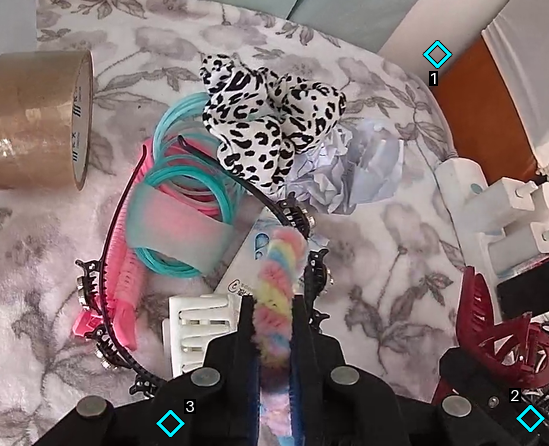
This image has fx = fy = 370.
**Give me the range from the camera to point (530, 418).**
Around 10.0cm.

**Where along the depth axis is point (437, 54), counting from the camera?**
Estimated at 41.2cm.

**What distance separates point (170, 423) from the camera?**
I'd say 6.4cm.

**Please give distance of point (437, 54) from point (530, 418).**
Estimated: 44.8cm.

